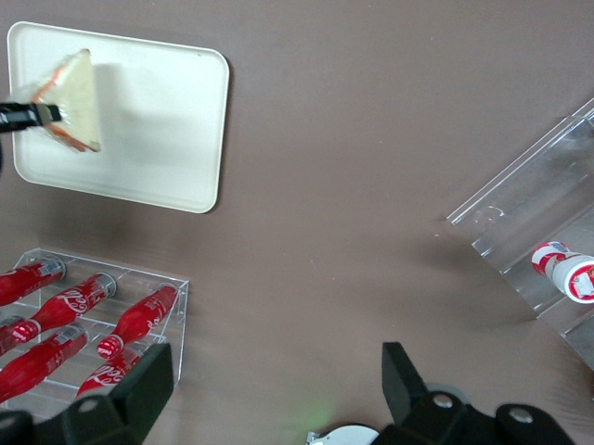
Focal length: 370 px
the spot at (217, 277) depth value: 65 cm
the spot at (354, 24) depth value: 53 cm
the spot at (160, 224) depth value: 63 cm
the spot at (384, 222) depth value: 60 cm
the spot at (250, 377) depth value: 69 cm
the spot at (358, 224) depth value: 60 cm
